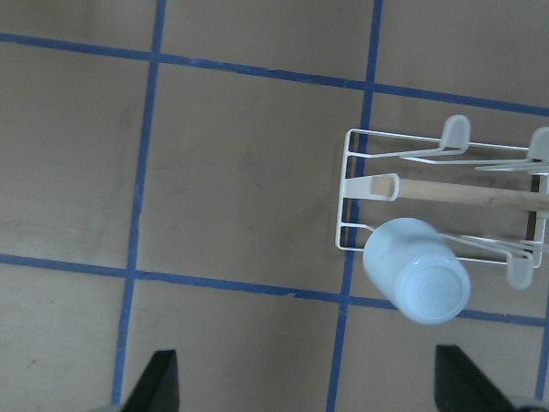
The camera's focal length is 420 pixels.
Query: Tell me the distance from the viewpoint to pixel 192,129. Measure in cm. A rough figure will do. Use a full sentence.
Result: The distance between the lens and pixel 192,129 is 46 cm.
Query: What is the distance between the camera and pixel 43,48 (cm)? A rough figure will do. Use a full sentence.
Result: The camera is separated from pixel 43,48 by 45 cm.
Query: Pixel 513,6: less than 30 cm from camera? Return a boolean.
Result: False
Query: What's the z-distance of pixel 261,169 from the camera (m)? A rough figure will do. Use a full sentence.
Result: Pixel 261,169 appears at a camera distance of 0.47 m.
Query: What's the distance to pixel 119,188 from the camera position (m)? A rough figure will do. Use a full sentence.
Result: Pixel 119,188 sits 0.46 m from the camera.
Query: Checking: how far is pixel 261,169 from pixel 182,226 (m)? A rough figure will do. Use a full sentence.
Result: Pixel 261,169 and pixel 182,226 sit about 0.11 m from each other.
